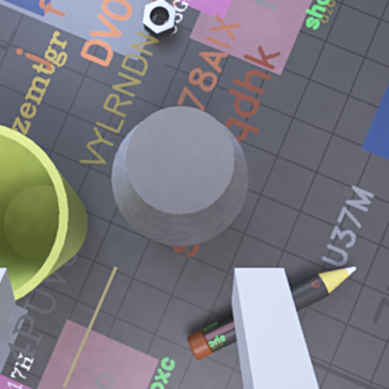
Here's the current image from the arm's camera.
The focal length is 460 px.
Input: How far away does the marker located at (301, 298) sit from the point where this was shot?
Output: 0.231 m
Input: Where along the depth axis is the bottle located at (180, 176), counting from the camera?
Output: 0.128 m
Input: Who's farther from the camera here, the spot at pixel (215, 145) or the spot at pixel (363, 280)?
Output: the spot at pixel (363, 280)
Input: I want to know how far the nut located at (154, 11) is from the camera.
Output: 0.252 m
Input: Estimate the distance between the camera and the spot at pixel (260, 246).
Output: 0.246 m
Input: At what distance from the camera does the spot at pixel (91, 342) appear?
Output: 0.239 m
